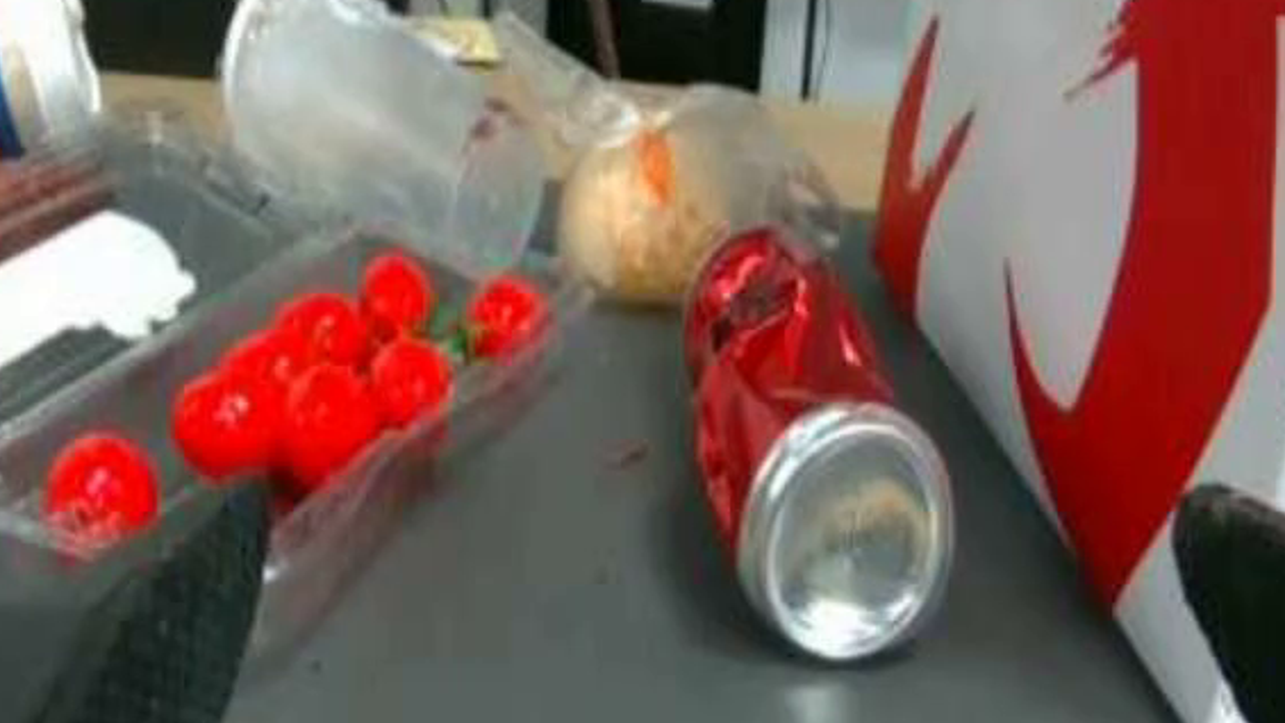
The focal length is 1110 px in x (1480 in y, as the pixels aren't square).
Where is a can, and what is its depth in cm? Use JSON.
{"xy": [828, 494], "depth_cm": 27.0}
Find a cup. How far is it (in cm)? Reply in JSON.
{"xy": [367, 123], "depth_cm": 47.9}
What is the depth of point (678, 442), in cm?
37.9
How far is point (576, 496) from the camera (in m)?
0.346
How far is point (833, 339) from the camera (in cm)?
33.5
